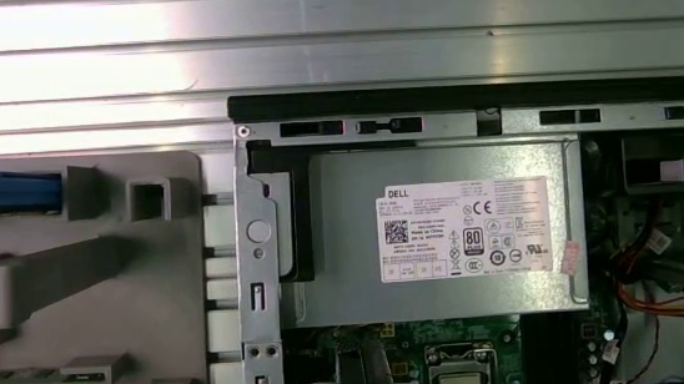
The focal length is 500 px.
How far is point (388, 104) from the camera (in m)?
0.21
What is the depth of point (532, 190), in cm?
21.9
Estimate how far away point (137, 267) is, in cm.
36.6
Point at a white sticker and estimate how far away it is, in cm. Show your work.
Location: (459, 228)
Edge pixels: (379, 235), (548, 222)
Size in pixels = sqrt((548 - 379)**2 + (235 - 222)**2) = 169 px
Actual size ~ 7.6 cm
Depth = focal length * actual size / size in pixels = 500 * 7.6 / 169 = 22.5 cm
